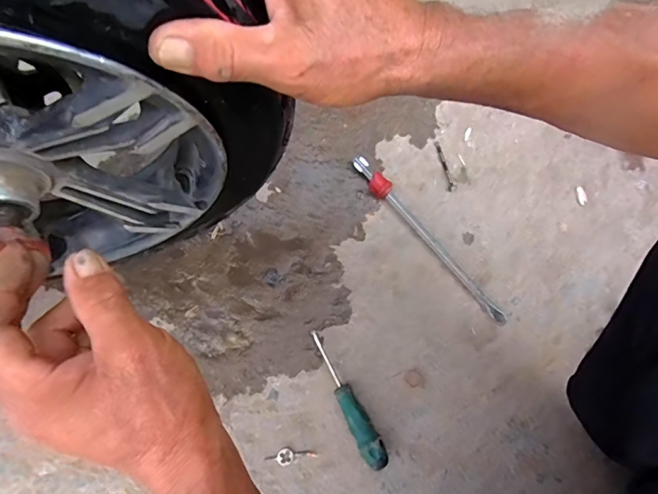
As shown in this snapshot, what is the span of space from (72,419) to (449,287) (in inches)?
17.31

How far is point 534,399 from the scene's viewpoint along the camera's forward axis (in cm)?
52.1

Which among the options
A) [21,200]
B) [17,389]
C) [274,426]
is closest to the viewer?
[17,389]

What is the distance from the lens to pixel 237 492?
22.2cm

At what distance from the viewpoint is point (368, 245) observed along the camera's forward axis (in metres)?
0.553

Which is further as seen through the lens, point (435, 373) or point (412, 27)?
point (435, 373)

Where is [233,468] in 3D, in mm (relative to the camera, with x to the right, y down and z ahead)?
(-50, 116, 229)

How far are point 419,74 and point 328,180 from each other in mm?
352

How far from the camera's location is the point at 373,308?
0.539 meters

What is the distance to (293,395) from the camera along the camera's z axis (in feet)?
1.706

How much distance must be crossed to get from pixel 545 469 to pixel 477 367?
0.449 feet

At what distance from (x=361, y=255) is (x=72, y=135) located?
369 millimetres

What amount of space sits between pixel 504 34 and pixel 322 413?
43.6 cm

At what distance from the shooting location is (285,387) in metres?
0.521

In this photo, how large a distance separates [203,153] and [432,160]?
14.32 inches

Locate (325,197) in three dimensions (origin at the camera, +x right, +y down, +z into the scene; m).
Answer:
(-0.004, -0.063, 0.560)

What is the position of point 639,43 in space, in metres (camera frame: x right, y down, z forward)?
(0.153, -0.100, 0.215)

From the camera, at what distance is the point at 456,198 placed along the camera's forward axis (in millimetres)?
570

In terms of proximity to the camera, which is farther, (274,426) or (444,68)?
(274,426)

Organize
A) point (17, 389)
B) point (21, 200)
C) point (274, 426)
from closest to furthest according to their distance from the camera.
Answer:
1. point (17, 389)
2. point (21, 200)
3. point (274, 426)

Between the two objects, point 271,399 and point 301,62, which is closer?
point 301,62

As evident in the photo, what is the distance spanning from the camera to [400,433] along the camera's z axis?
1.674ft

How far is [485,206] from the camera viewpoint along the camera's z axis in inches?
22.34
